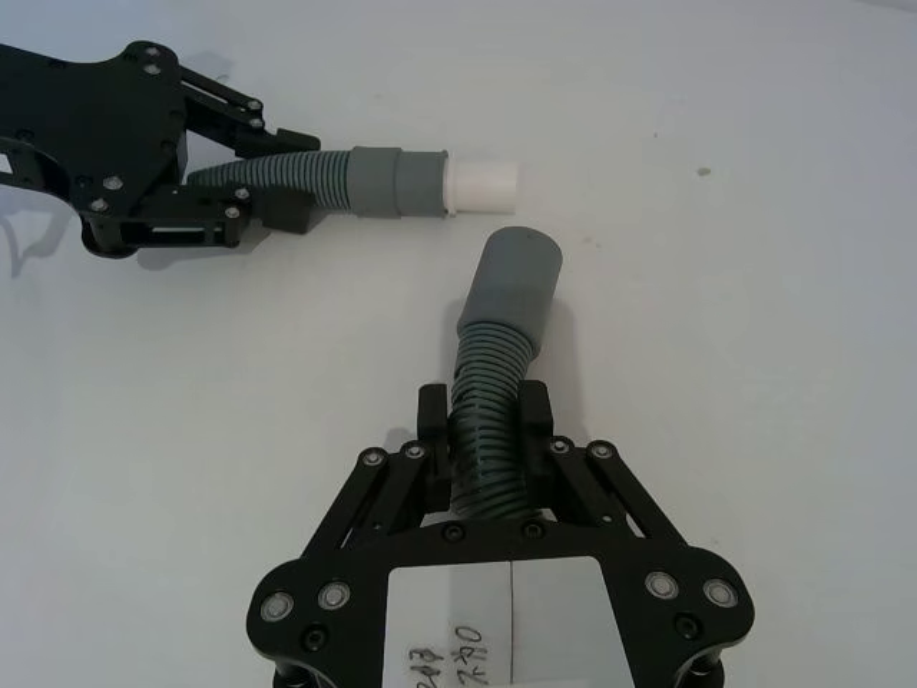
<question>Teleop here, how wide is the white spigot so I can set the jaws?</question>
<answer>0.7 inches</answer>
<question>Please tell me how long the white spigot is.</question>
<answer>1.0 inches</answer>
